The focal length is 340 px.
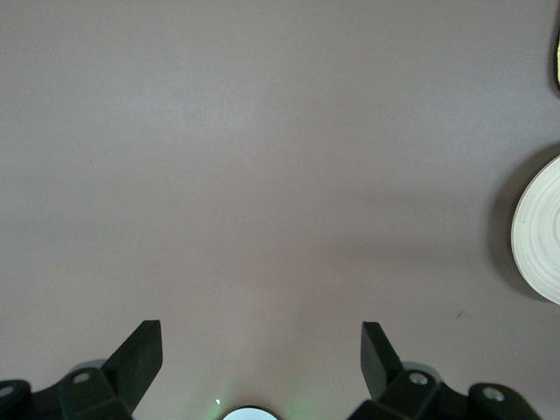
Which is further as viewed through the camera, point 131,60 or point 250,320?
point 250,320

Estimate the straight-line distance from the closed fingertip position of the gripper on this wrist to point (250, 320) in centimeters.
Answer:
53.0

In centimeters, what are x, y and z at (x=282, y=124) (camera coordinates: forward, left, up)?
(59.1, 0.1, 15.5)

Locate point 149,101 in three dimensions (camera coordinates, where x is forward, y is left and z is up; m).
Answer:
(0.597, 0.236, 0.198)

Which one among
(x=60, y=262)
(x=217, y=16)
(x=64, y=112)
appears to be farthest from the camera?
(x=60, y=262)

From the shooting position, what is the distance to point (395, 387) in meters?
0.10

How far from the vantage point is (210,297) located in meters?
0.67

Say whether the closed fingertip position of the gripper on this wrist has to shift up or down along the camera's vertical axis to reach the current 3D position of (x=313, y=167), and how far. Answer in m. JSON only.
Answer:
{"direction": "up", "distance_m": 0.144}

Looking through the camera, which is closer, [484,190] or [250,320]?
[484,190]

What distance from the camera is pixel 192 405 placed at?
71.8cm

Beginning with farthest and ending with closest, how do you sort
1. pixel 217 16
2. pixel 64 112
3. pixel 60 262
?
pixel 60 262
pixel 64 112
pixel 217 16

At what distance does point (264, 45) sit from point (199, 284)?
0.45 metres

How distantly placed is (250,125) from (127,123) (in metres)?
0.22

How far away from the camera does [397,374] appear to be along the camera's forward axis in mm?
113

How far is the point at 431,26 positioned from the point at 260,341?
2.112 feet

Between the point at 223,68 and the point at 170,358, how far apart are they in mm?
576

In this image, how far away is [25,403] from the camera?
9.7cm

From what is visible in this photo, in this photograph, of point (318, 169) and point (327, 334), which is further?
point (327, 334)

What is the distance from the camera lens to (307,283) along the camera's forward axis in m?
0.65

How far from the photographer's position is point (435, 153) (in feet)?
1.93

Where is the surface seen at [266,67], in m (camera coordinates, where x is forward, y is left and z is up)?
(0.574, 0.028, 0.248)

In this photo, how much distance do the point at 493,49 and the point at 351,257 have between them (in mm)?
420

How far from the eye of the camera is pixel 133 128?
607 millimetres

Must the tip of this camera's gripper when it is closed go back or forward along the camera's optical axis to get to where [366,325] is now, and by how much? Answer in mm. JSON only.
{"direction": "back", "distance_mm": 19}

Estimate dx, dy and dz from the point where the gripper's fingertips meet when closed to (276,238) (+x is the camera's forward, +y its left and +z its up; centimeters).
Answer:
(46.9, 0.2, 1.6)

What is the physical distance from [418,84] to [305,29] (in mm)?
210

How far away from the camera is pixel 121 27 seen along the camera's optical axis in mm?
574
